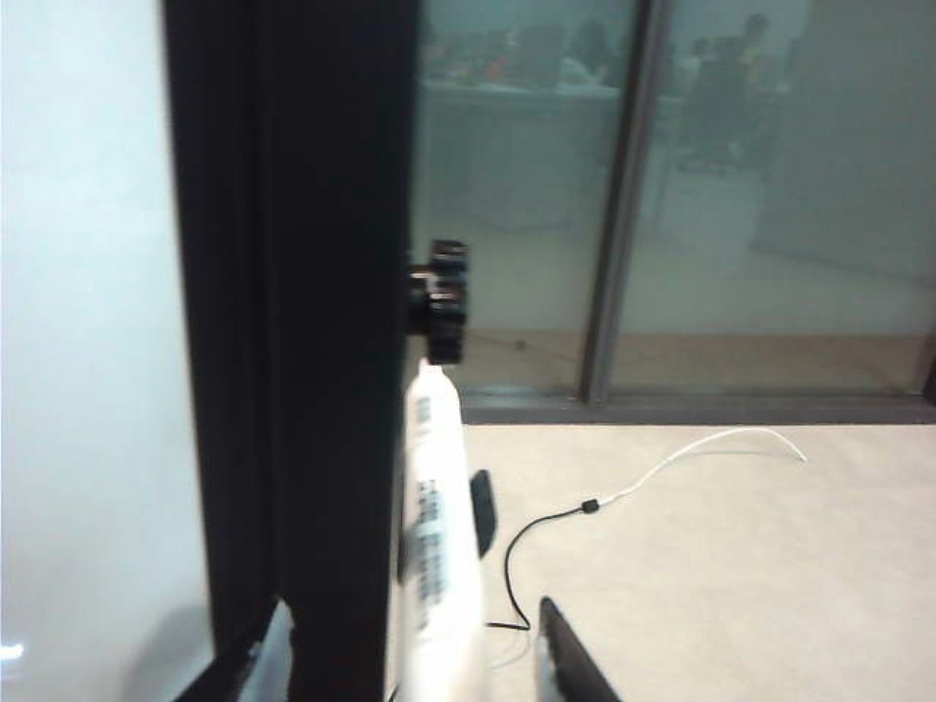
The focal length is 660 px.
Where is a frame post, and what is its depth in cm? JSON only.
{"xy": [291, 291], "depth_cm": 10.1}
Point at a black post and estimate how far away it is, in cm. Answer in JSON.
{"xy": [291, 322], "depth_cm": 10.3}
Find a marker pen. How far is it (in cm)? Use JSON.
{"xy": [438, 512], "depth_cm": 13.2}
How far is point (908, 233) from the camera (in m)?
1.73
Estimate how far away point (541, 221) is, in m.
1.63
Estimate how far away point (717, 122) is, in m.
1.55
